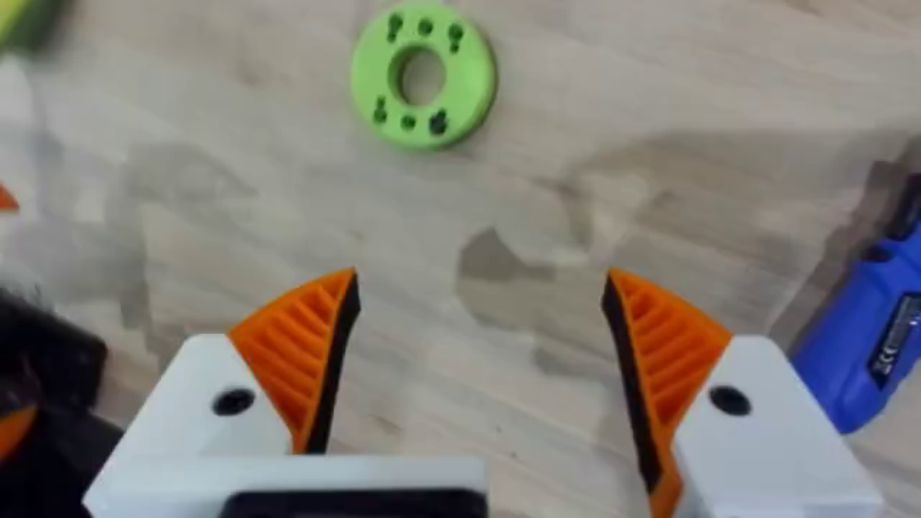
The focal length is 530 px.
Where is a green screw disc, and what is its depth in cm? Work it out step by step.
Location: (418, 28)
Edges: (351, 76), (495, 76)
Apparent size = 495 - 351 = 144 px
Real size ≈ 9.3 cm
Distance from the camera = focal length · real size / apparent size = 530 · 9.3 / 144 = 34.2 cm
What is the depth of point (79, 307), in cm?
43.7
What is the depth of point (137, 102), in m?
0.392
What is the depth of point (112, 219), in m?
0.414
